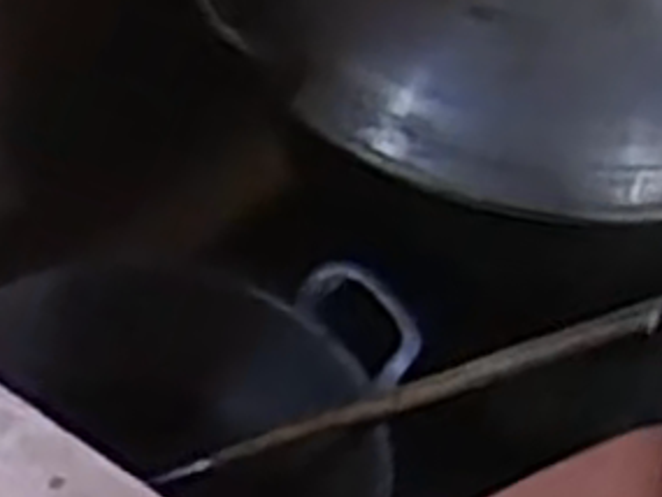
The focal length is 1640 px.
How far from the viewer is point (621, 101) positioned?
0.990 meters

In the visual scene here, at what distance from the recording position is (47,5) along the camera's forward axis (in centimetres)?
122.4

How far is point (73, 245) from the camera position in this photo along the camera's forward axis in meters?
1.340

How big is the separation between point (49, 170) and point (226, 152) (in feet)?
0.469

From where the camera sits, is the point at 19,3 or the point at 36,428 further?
the point at 19,3

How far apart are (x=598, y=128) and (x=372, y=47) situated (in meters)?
0.147

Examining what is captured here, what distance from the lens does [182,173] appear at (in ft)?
4.414

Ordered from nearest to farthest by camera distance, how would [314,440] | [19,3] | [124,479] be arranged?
[124,479] < [314,440] < [19,3]

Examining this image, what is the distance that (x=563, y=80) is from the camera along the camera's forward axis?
3.248 ft

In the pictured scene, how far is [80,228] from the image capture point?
4.395 ft

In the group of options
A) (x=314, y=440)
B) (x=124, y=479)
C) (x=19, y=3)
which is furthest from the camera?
(x=19, y=3)

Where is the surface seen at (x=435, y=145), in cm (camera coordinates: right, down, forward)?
(6.3, -6.3, 99.0)

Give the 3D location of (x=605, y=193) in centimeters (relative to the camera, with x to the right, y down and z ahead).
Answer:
(16.4, -3.2, 97.2)

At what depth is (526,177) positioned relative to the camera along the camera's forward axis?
0.970m

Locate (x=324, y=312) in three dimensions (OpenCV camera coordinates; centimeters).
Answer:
(-0.4, 4.1, 105.5)

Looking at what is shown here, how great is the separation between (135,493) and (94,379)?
1.438 feet

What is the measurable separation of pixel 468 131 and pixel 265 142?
38.5cm

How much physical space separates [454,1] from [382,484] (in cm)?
30.2

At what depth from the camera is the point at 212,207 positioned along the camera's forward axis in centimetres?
136.9

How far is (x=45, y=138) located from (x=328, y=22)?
357mm

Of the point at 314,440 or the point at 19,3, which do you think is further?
the point at 19,3

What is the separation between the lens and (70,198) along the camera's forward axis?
52.10 inches
